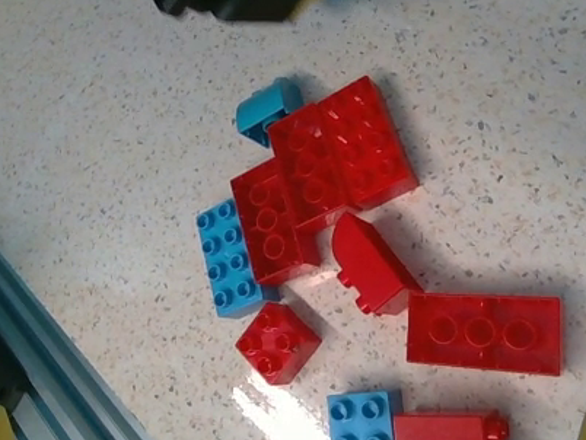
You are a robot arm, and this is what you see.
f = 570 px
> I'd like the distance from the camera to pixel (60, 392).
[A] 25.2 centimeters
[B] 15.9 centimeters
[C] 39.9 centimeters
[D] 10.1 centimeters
[C]
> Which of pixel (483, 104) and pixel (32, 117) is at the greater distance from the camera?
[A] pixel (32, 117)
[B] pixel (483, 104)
[A]
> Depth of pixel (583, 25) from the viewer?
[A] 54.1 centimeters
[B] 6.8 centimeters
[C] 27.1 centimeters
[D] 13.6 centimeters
[C]
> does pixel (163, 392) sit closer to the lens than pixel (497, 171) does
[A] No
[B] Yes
[A]
